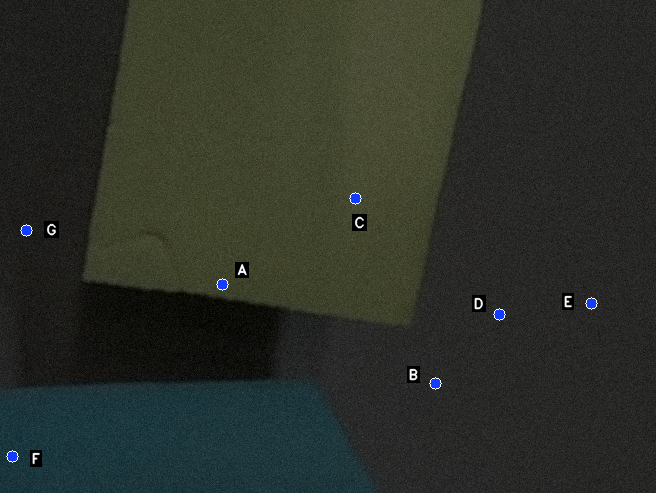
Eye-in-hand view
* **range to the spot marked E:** 239 mm
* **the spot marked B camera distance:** 236 mm
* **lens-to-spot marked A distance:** 160 mm
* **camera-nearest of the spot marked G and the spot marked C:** the spot marked C
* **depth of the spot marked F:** 131 mm
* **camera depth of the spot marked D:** 235 mm
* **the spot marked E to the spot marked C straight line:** 101 mm
